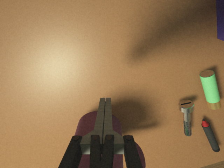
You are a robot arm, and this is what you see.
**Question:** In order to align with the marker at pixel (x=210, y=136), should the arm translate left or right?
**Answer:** right

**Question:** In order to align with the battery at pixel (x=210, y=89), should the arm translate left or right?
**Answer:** right

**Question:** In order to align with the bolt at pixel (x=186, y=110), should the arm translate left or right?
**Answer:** right

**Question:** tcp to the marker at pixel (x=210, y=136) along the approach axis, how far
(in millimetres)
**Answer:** approx. 48 millimetres

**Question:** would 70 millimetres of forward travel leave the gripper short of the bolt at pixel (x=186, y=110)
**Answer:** no

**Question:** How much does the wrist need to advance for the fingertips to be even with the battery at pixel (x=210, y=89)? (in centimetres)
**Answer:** approx. 4.7 centimetres

